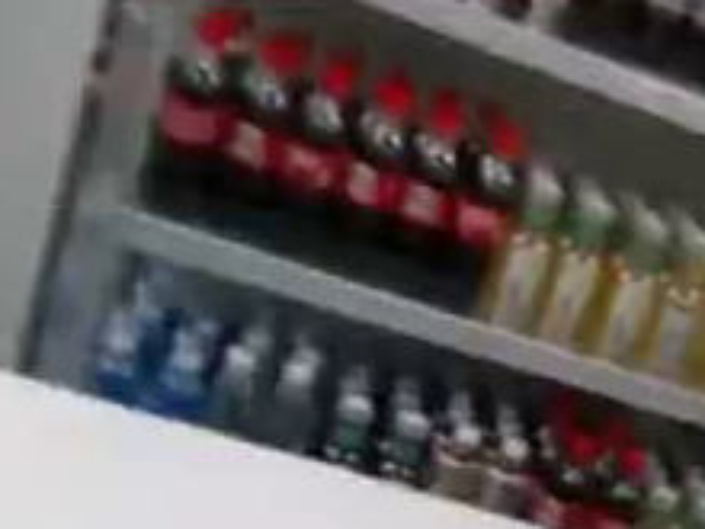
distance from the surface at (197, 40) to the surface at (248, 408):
0.45 m
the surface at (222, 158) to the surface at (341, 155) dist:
0.14 m
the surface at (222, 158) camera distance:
1.34 m
